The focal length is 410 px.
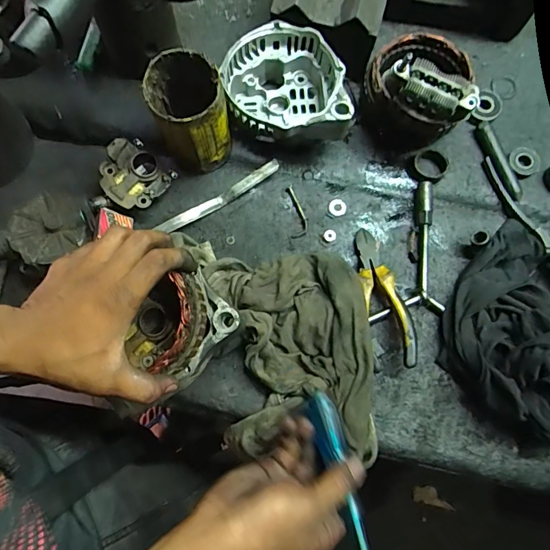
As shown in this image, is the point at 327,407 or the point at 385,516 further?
the point at 385,516

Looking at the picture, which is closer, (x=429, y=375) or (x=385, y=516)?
(x=429, y=375)

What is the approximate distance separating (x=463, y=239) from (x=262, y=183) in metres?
0.241

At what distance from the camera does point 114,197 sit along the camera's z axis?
45.4 centimetres

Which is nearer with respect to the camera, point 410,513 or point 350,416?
point 350,416

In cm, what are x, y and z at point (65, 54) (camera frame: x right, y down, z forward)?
(-26.5, -27.8, 52.0)

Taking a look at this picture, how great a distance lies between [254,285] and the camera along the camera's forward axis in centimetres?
42.7

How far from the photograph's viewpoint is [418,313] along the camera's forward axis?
1.496 ft

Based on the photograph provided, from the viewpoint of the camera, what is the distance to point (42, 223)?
425 millimetres

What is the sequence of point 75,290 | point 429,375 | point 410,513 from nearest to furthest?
1. point 75,290
2. point 429,375
3. point 410,513

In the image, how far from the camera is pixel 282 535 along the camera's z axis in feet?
0.937

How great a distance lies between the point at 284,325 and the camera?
419mm

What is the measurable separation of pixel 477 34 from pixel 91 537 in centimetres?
71.6

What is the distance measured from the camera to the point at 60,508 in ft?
1.141

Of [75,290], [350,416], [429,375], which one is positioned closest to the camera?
[75,290]

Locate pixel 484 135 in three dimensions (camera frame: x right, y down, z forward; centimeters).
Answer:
(24.7, -16.4, 50.0)

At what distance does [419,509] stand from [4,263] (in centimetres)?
124.0

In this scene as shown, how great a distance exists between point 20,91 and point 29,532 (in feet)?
1.627

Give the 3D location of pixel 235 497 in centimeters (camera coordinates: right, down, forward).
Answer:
(-3.0, 16.9, 30.7)

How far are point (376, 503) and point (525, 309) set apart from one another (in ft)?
3.464

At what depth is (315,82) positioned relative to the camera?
50.8 cm

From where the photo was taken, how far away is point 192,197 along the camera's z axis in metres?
0.488

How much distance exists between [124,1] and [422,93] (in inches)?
12.02
